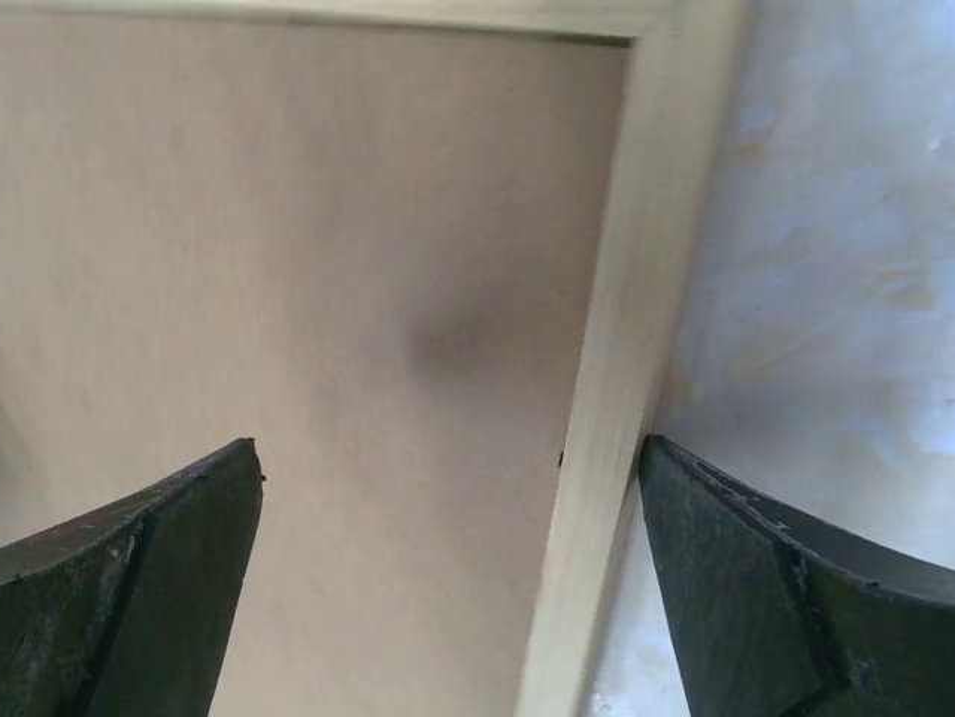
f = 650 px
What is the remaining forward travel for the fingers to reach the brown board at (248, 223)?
about 0.073 meters
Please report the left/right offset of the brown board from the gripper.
left: 0.060 meters
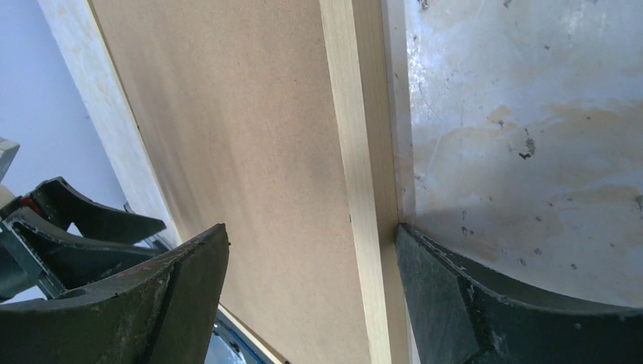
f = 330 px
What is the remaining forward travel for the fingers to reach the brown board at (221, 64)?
about 0.106 meters
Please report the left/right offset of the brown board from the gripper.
left: 0.057 meters
